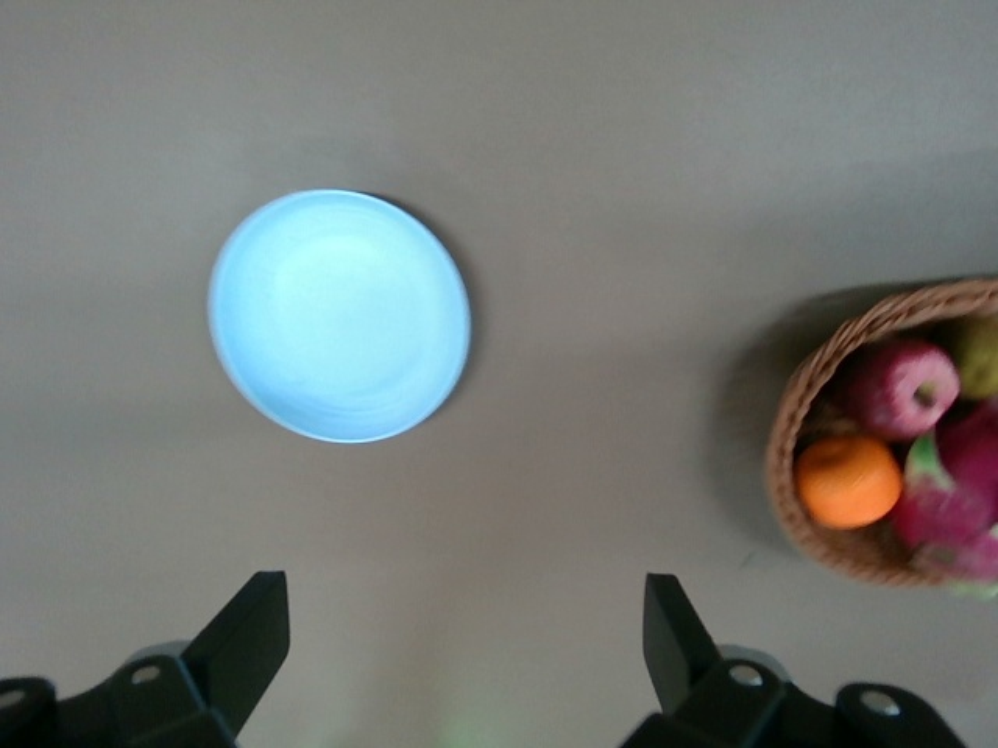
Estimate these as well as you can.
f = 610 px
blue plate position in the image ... column 342, row 315
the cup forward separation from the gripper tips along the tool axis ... Can't see any cup.
